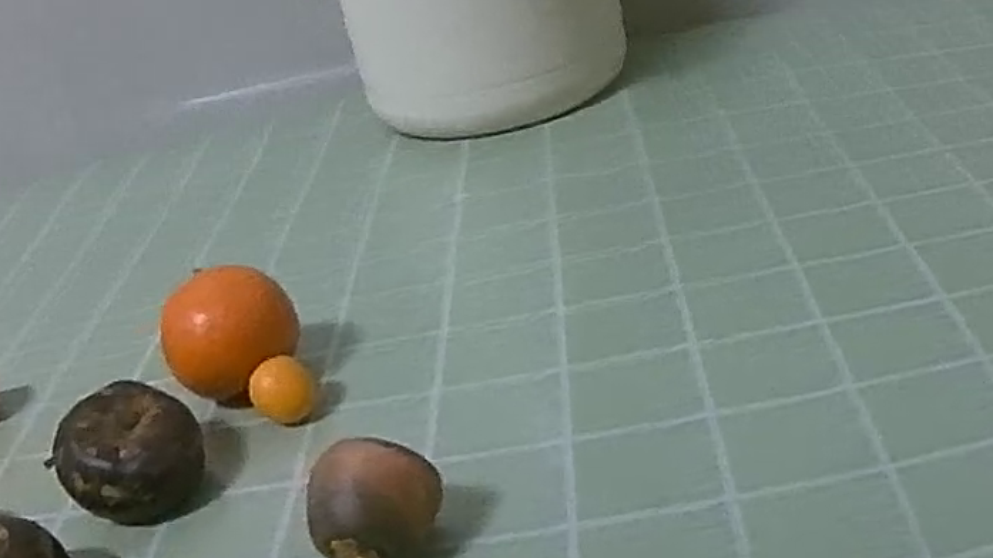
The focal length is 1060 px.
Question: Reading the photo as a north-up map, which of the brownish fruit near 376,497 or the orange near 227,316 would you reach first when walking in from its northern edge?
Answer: the orange

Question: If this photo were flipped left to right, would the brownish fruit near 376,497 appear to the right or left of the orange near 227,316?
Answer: left

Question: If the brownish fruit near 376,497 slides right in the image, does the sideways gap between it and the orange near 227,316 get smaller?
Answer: no

